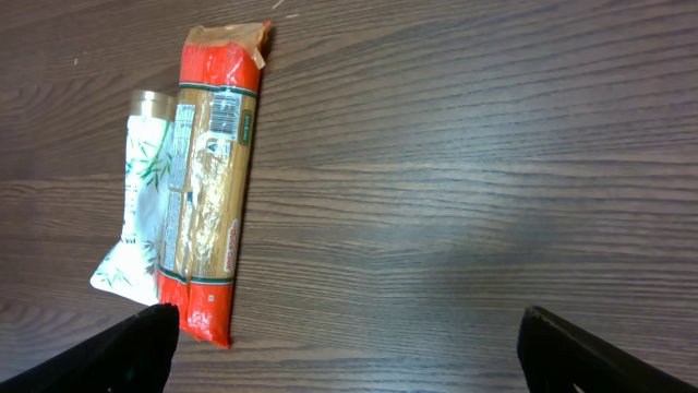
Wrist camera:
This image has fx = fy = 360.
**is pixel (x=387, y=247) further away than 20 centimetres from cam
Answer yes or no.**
Yes.

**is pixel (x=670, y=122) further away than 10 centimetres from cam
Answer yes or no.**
Yes.

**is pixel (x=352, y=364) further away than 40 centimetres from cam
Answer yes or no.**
No.

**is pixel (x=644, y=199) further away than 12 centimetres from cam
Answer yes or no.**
Yes.

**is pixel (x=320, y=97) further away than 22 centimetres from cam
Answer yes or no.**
Yes.

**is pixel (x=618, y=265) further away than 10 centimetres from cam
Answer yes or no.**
Yes.

